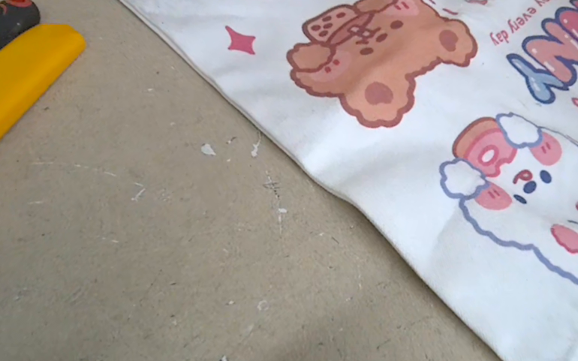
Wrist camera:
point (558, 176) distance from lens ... 25.0 centimetres
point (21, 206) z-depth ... 23.8 centimetres
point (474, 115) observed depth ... 27.0 centimetres
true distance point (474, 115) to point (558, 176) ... 5.6 centimetres
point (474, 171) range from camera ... 24.8 centimetres
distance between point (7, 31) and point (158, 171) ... 10.0 centimetres
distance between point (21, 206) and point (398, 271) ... 15.9 centimetres
